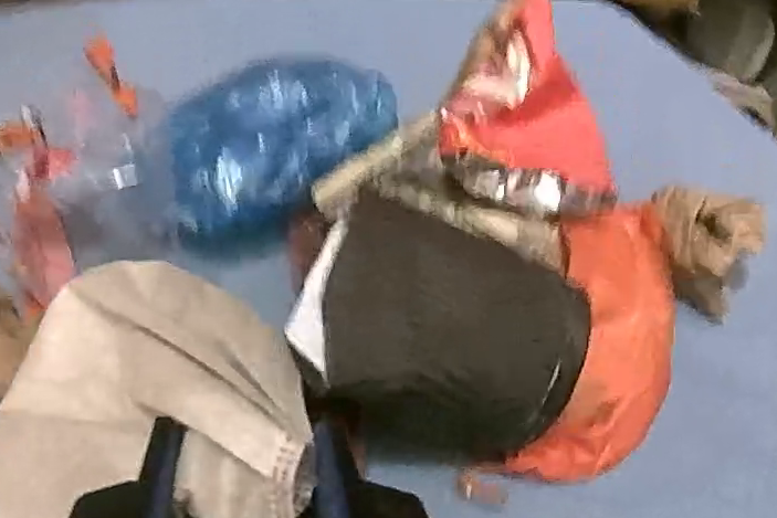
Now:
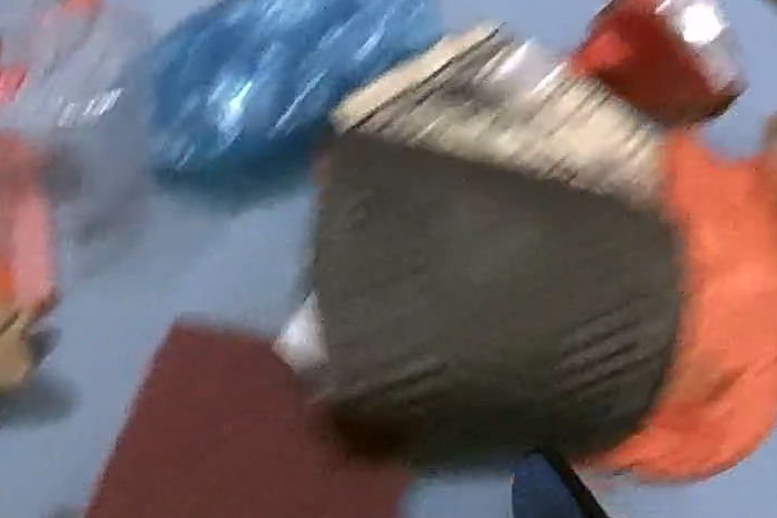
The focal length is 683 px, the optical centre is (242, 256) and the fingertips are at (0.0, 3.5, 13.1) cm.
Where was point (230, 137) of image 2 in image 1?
[233, 207]
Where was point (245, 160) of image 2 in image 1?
[243, 226]
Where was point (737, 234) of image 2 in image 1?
[622, 287]
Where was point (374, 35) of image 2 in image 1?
[342, 125]
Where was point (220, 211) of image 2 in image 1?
[221, 264]
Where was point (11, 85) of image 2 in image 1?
[62, 161]
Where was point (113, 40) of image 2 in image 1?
[139, 124]
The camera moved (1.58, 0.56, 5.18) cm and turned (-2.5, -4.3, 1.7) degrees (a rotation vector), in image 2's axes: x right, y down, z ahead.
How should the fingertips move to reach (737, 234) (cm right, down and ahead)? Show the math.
Match in image 1: (622, 287)
Lens distortion: too large to triangulate
Depth ≈ 15.7 cm
Right of the camera ≈ 14.1 cm
Down from the camera ≈ -0.6 cm
From the fingertips = (right, down, depth) - fingertips = (14.1, -0.6, 15.7) - (0.0, 3.5, 13.1) = (14.1, -4.1, 2.6) cm
If I closed now, would that point be between the fingertips? no
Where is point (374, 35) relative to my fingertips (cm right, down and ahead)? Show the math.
Match in image 1: (342, 125)
Lens distortion: too large to triangulate
Depth ≈ 19.8 cm
Right of the camera ≈ 4.0 cm
Down from the camera ≈ -6.7 cm
From the fingertips = (right, down, depth) - fingertips = (4.0, -6.7, 19.8) - (0.0, 3.5, 13.1) = (4.0, -10.2, 6.7) cm
If I closed now, would that point be between the fingertips? no
